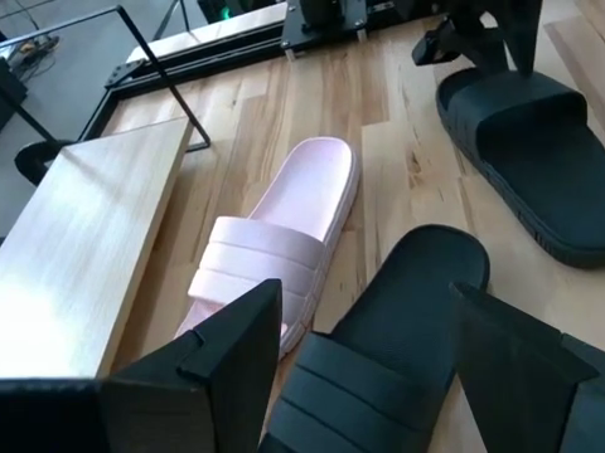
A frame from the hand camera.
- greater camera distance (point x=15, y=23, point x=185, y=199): point x=15, y=23
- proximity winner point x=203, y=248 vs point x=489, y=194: point x=489, y=194
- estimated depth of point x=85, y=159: 21.0 inches
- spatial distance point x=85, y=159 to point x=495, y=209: 19.1 inches
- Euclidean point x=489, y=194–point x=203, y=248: 11.2 inches
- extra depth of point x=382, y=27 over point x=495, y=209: 9.4 inches
